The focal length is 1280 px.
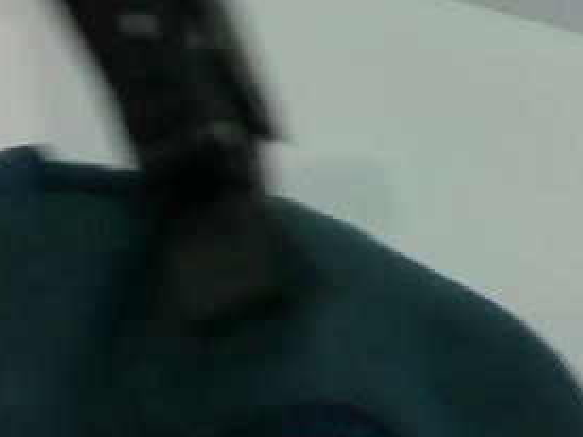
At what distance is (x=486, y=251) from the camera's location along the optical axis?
1.867 feet

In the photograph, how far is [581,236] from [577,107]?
99 mm

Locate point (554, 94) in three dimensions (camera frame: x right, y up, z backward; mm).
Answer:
(139, 66, -671)

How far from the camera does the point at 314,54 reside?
0.622 meters

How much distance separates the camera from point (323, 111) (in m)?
0.593

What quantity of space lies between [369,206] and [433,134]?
7.1 centimetres

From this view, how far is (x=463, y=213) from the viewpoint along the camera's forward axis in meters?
0.580

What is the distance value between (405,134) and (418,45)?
7.1cm

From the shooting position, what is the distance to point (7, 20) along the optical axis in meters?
0.544

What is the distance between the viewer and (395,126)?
0.605 metres

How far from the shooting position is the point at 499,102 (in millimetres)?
648

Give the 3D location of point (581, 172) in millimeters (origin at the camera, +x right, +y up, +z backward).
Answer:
(145, 23, -634)

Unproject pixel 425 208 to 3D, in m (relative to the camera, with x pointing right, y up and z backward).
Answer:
(0.060, 0.004, -0.573)

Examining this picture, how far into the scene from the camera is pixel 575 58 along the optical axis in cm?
70.2

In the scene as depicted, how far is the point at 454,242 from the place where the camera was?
56.5 cm
